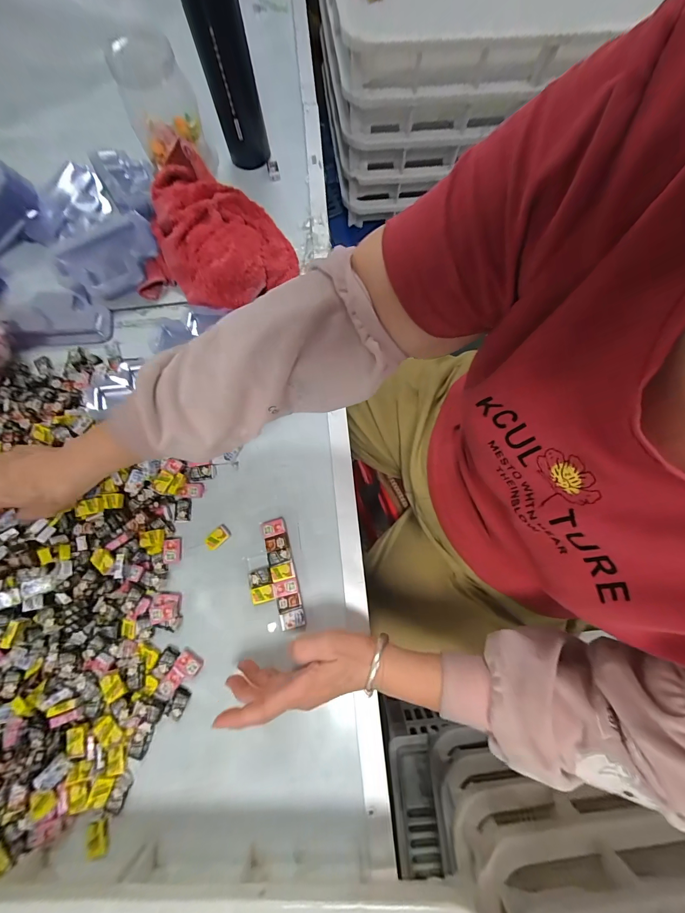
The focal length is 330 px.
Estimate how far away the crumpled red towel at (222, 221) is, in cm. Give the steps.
Endpoints: (188, 142), (188, 303)
Physical span: about 22.1 cm
Span in the image = 303 - 142 = 161 px
Depth = focal length * physical span / span in the image = 330 * 22.1 / 161 = 45.3 cm
